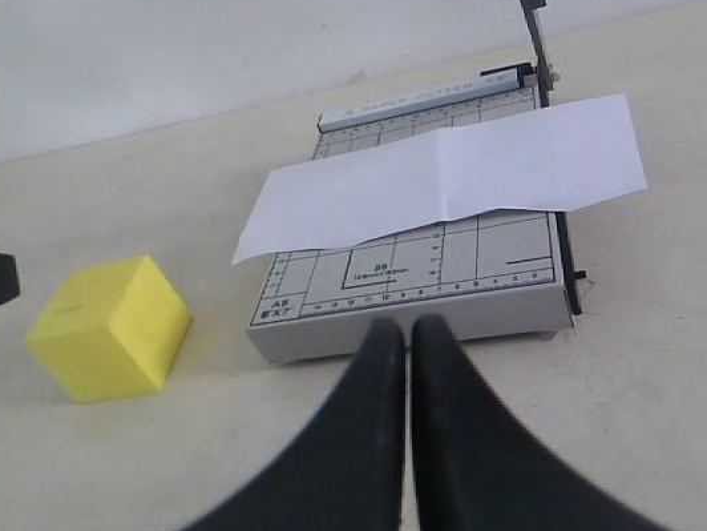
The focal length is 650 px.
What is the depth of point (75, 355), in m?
0.389
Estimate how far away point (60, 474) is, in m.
0.377
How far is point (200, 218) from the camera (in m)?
0.557
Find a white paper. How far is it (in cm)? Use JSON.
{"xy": [443, 176], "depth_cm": 41.9}
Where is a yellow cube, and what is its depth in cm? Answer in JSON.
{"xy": [110, 325], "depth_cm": 37.5}
